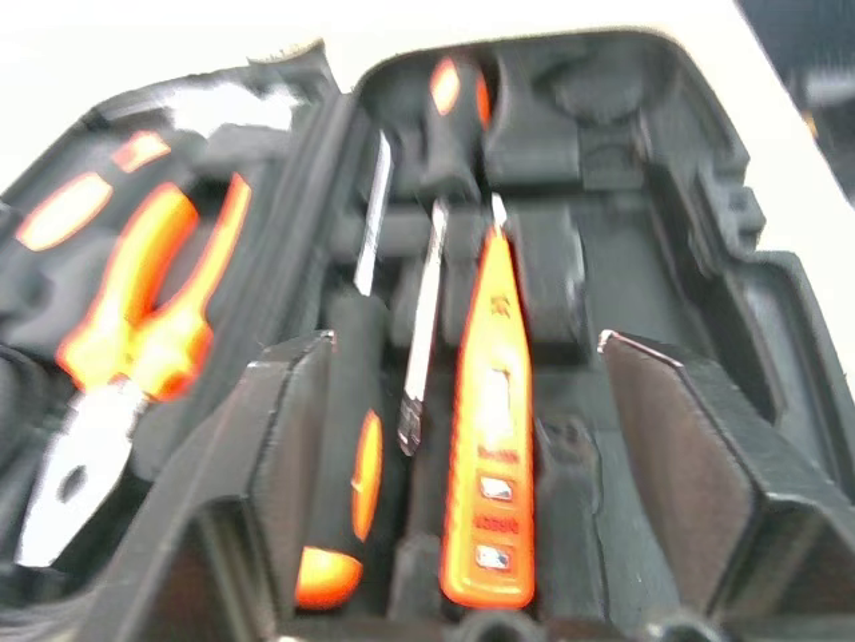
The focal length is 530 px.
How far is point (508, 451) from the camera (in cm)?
11.5
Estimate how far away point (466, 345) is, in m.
0.138
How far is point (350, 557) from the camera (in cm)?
11.2
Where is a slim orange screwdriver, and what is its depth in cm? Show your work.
Position in the image: (489, 430)
Endpoints: (454, 407), (532, 407)
Apparent span = 532 − 454 = 78 px
True span ≈ 1.8 cm
Depth = focal length × true span ÷ apparent span = 530 × 1.8 ÷ 78 = 12.2 cm
